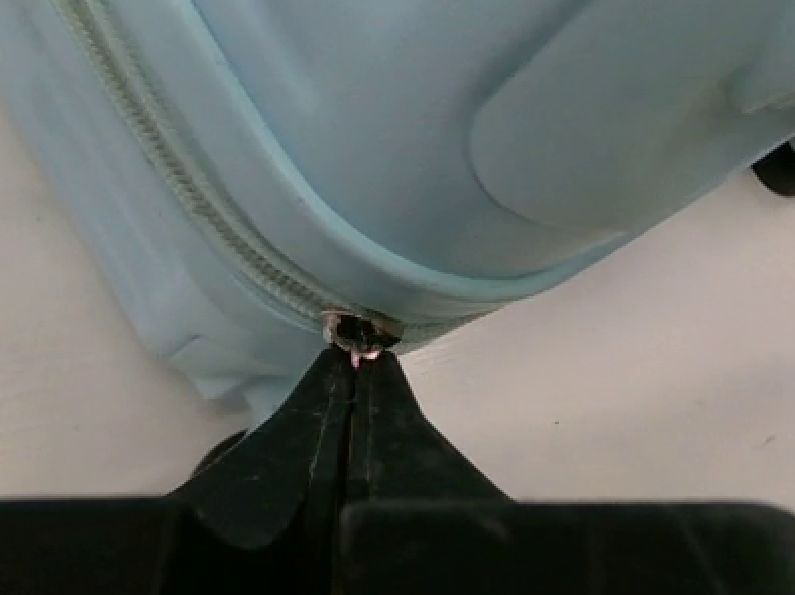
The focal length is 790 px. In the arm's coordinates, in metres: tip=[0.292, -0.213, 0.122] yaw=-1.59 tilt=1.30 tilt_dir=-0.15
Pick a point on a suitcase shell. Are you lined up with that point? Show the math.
Suitcase shell: at (455, 33)
Going straight down, the gripper lands at: (365, 352)
Gap right in the picture: about -0.017 m, ignoring height (the point only appears right of the landing spot because of the viewpoint)
Gap up in the picture: about 0.021 m
Picture right, in the arm's axes = (cos(yaw), sin(yaw)) = (cos(-1.59), sin(-1.59)) = (-0.019, -1.000)
Picture up, in the arm's axes = (-sin(yaw), cos(yaw)) = (1.000, -0.019)
Move = gap right * picture right + gap up * picture up = -0.017 * (-0.019, -1.000) + 0.021 * (1.000, -0.019) = (0.021, 0.017) m
New position = tip + move = (0.292, -0.213) + (0.021, 0.017) = (0.313, -0.196) m
Length of the move = sqrt(0.021^2 + 0.017^2) = 0.027 m
Lined up (within 0.02 m)? 0.027 >= 0.02, so no
